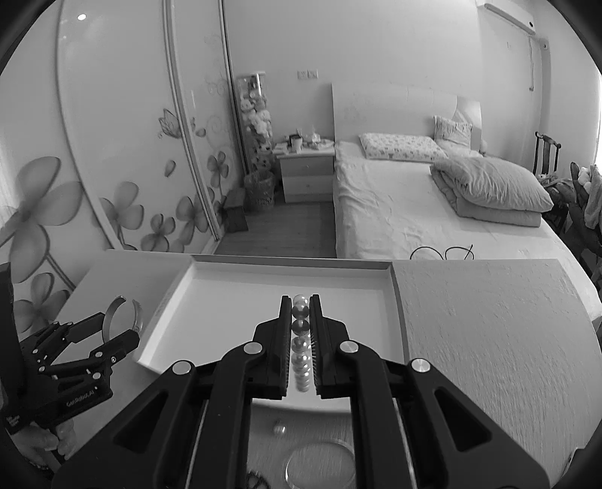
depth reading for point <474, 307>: 266 mm
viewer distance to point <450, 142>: 1582 mm
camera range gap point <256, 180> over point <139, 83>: 1204 mm
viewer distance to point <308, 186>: 1927 mm
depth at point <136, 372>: 225 mm
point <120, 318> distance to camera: 296 mm
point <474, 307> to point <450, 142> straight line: 1953 mm
